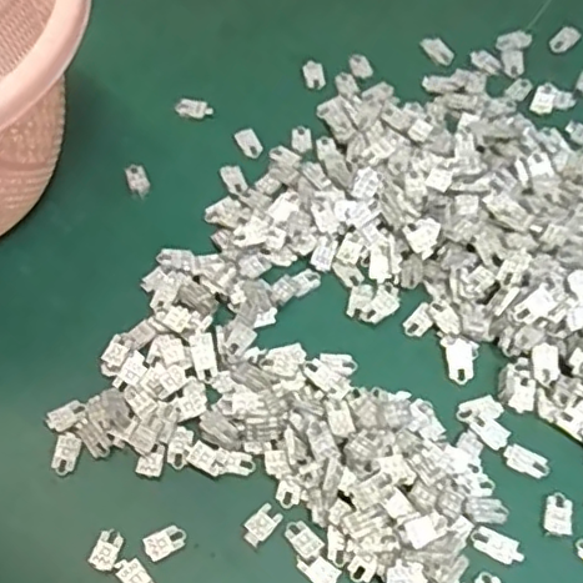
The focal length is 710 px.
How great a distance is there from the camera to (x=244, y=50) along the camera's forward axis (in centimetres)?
35.9

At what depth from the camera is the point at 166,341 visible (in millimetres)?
266

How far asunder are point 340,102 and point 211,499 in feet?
0.631

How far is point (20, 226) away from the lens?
0.290 m

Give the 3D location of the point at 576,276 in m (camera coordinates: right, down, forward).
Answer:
(0.101, -0.003, 0.284)

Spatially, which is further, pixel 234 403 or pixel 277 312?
pixel 277 312

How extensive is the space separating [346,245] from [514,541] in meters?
0.126

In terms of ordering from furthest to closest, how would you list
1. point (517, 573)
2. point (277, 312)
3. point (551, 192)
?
1. point (551, 192)
2. point (277, 312)
3. point (517, 573)

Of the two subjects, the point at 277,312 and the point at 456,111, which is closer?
the point at 277,312

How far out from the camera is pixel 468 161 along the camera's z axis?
318mm

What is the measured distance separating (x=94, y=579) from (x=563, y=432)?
172 millimetres

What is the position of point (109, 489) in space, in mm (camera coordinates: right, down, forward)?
(-64, 70, 236)

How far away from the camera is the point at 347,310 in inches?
11.19

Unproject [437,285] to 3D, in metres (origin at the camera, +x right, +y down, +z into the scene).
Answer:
(0.054, 0.000, 0.292)

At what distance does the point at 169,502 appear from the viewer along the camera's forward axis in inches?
9.29

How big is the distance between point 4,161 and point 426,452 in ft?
0.574

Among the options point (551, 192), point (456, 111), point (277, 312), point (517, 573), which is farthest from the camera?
point (456, 111)

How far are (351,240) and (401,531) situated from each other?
0.392 feet

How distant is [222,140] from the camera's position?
325 mm

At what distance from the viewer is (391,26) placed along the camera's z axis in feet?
1.231

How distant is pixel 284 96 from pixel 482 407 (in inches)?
6.59

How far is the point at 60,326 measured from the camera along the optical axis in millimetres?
268

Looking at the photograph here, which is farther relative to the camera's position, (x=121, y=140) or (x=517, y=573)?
(x=121, y=140)
